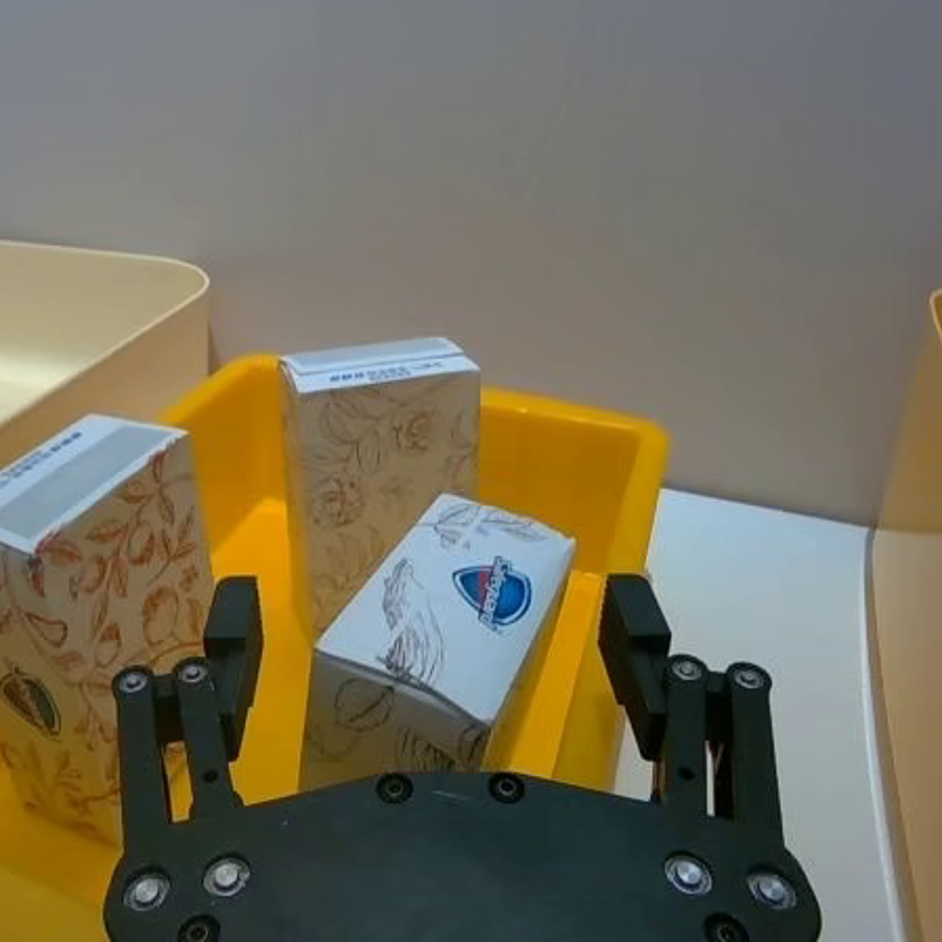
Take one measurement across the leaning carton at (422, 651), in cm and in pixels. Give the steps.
Real size ≈ 3.5 cm
Opposite edges: (340, 612), (510, 694)
Apparent size = sqrt((510 - 340)^2 + (694 - 612)^2) = 189 px
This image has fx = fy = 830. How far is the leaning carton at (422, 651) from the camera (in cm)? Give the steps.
Depth = focal length * real size / apparent size = 830 * 3.5 / 189 = 15.4 cm
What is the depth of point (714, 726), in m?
0.144
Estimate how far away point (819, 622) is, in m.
0.317
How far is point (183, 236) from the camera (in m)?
0.441
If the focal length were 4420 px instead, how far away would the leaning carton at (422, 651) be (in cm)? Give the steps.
Depth = focal length * real size / apparent size = 4420 * 3.5 / 189 = 81.9 cm
